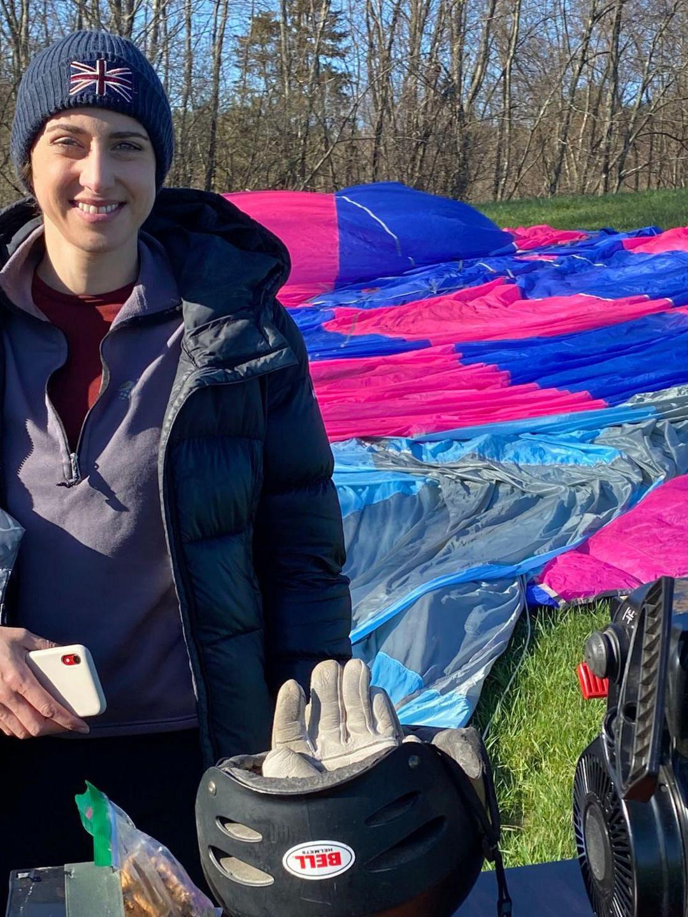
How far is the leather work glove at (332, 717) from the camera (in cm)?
126.7
